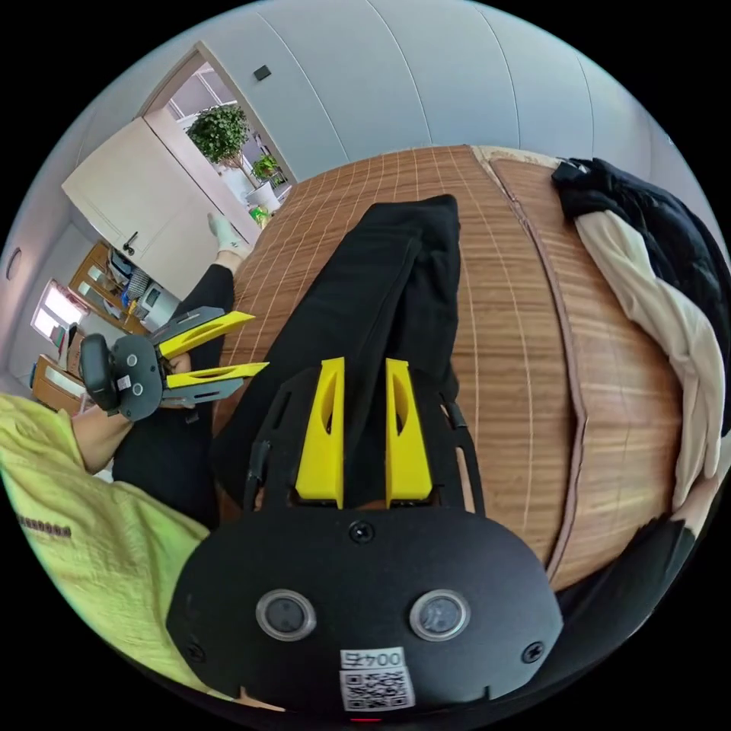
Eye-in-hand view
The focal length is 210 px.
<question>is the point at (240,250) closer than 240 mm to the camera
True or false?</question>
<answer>false</answer>
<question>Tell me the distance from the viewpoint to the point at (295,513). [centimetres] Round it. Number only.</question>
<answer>5</answer>
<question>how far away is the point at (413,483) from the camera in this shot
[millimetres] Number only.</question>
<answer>62</answer>
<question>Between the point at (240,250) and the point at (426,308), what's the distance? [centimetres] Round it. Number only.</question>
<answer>68</answer>
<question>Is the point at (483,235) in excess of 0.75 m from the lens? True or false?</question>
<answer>false</answer>
